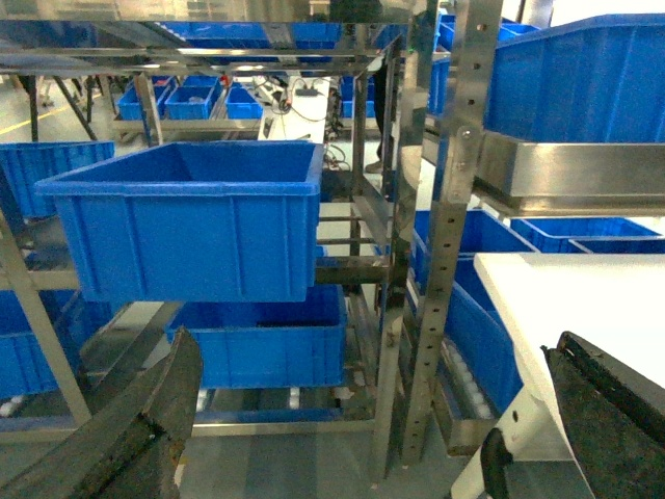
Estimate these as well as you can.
(1) Say how far the spot at pixel column 406, row 193 is from the spot at pixel column 423, row 321. (in m) Format: JSON
Solution: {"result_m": 0.30}
(2) Quick one: depth of the spot at pixel column 295, row 159? (in m) Format: JSON
Solution: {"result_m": 0.94}
(3) What distance is the spot at pixel column 293, row 336 from the camera at? (in m) Format: JSON
Solution: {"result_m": 0.97}
(4) Kindly provide the distance between the spot at pixel column 295, row 159 and the spot at pixel column 293, row 336. (in m) Format: JSON
Solution: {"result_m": 0.40}
